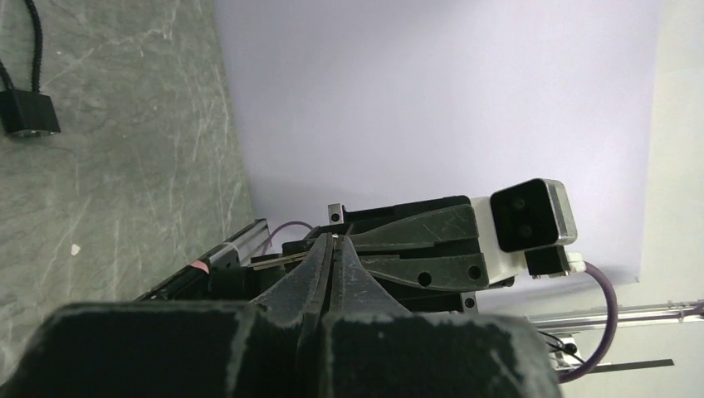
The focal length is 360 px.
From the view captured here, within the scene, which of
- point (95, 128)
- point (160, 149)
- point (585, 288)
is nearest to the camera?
point (95, 128)

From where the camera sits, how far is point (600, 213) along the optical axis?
76.4cm

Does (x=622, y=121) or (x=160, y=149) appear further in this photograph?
(x=622, y=121)

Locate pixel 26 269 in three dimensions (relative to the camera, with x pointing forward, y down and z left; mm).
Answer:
(272, 53, 249)

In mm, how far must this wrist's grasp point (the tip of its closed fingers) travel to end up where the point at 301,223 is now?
660

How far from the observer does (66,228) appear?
12.25 inches

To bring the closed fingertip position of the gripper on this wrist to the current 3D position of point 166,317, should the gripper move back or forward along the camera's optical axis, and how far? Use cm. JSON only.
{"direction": "back", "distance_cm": 11.5}

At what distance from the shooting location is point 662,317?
74.1 cm

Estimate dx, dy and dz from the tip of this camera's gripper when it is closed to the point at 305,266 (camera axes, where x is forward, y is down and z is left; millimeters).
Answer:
(-44, 2, 7)

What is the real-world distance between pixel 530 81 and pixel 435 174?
26.5 centimetres

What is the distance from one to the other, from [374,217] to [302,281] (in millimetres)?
151

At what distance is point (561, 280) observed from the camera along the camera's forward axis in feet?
2.766

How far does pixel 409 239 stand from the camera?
204mm

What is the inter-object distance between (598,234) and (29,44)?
96.2 cm

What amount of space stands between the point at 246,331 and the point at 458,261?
0.623 feet

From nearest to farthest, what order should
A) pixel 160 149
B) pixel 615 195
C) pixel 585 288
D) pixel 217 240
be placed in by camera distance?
1. pixel 160 149
2. pixel 217 240
3. pixel 615 195
4. pixel 585 288

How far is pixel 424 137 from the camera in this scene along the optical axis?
0.750 meters

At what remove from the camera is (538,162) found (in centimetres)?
75.0

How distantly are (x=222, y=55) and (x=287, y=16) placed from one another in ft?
0.512

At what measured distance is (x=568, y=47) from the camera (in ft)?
2.314

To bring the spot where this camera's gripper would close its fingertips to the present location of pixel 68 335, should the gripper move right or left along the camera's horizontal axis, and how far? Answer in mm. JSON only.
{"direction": "left", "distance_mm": 20}

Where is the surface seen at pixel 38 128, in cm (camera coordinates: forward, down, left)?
(27.5, -5.6, 24.3)

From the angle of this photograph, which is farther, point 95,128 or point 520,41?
point 520,41

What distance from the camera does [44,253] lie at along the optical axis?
28.8 cm

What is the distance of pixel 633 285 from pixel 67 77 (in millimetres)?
1094

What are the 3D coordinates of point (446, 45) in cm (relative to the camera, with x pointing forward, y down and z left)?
(71.6, -31.4, -19.1)

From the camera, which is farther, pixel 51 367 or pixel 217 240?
pixel 217 240
